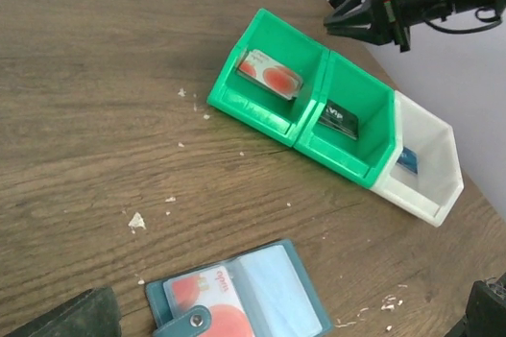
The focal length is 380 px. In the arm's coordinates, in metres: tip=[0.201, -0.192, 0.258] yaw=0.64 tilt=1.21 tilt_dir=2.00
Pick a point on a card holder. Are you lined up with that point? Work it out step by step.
Card holder: at (230, 316)
Going straight down, the gripper lands: below the picture
Offset right in the picture ~ 0.065 m
Offset up in the picture ~ 0.085 m
Picture right, in the arm's axes = (cos(yaw), sin(yaw)) = (cos(0.64), sin(0.64)) = (0.802, 0.597)
Picture up, in the arm's axes = (-sin(yaw), cos(yaw)) = (-0.597, 0.802)
Move = offset right * picture right + offset up * picture up = 0.065 * (0.802, 0.597) + 0.085 * (-0.597, 0.802) = (0.001, 0.107) m
New position = tip + move = (0.201, -0.192) + (0.001, 0.107) = (0.202, -0.085) m
Length of the move = sqrt(0.001**2 + 0.107**2) = 0.107 m
Lined up (within 0.02 m)? 0.107 >= 0.02, so no
